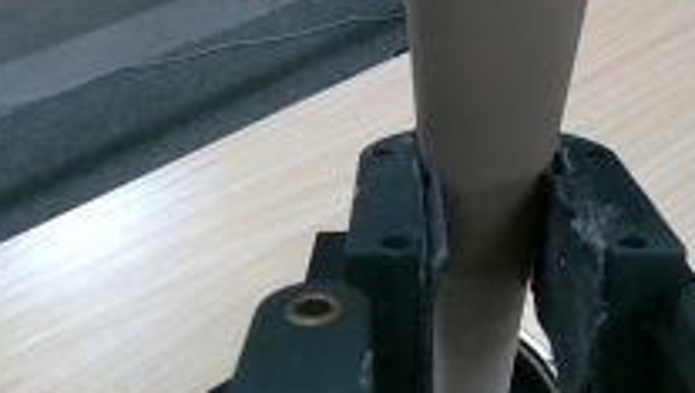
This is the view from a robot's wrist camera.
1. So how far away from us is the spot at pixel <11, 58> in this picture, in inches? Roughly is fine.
64 inches.
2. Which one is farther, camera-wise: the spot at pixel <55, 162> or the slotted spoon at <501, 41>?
The spot at pixel <55, 162>.
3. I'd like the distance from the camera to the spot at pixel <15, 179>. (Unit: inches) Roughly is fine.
55 inches.
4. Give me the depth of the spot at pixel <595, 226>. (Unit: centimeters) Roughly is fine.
8 centimeters.
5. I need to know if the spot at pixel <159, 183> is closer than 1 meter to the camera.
Yes.
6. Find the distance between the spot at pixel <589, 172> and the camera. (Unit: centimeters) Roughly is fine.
9 centimeters.
